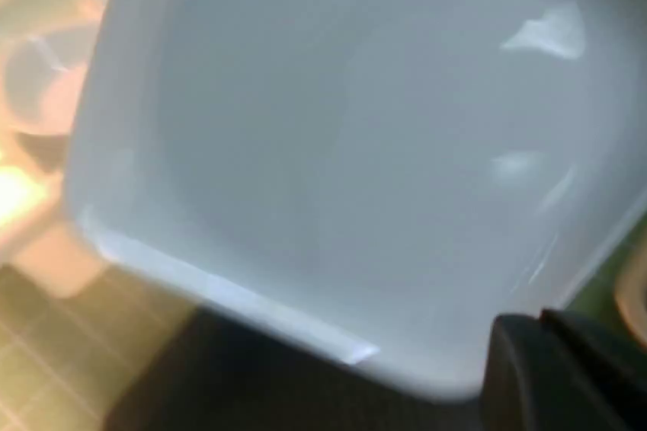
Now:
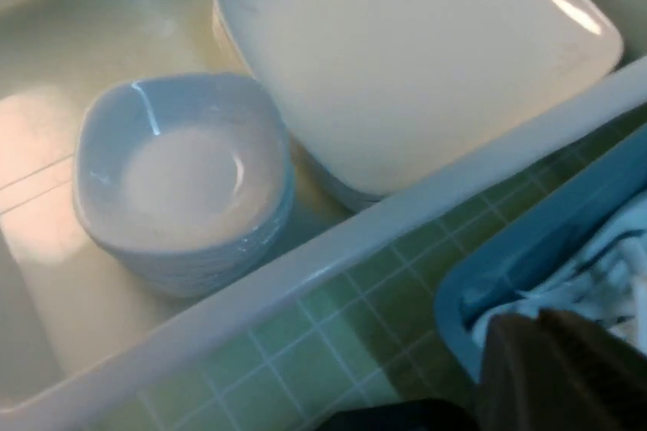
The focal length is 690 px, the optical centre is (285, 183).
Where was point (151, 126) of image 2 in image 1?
[56, 67]
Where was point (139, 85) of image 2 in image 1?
[40, 37]
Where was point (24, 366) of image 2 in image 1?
out of view
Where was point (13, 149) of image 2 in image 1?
out of view
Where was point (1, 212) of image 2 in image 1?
out of view
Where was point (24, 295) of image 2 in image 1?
out of view
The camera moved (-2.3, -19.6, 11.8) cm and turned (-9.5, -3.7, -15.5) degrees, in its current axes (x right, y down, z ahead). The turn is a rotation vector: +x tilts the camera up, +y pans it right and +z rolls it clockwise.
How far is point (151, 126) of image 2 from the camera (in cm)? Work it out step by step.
Same point in image 1: (56, 67)
Lens distortion: small
With the camera's turn undone = (56, 67) rotated by (9.5, 3.7, 15.5) degrees = (150, -105)
Parallax in y = -105 - 126 = -231 px
Pixels from centre = -105 - 183 = -288 px
Depth = (focal length * move down - pixels from centre * move ahead) / parallax = (690 * (-19.6) - (-288) * 11.8) / (-231) = (-13524 - (-3398.4)) / (-231) = -10125.6 / (-231) = 43.8 cm
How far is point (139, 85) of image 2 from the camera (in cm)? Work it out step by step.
Same point in image 1: (40, 37)
Lens distortion: small
With the camera's turn undone = (40, 37) rotated by (9.5, 3.7, 15.5) degrees = (141, -141)
Parallax in y = -141 - 85 = -226 px
Pixels from centre = -141 - 183 = -324 px
Depth = (focal length * move down - pixels from centre * move ahead) / parallax = (690 * (-19.6) - (-324) * 11.8) / (-226) = (-13524 - (-3823.2)) / (-226) = -9700.8 / (-226) = 42.9 cm
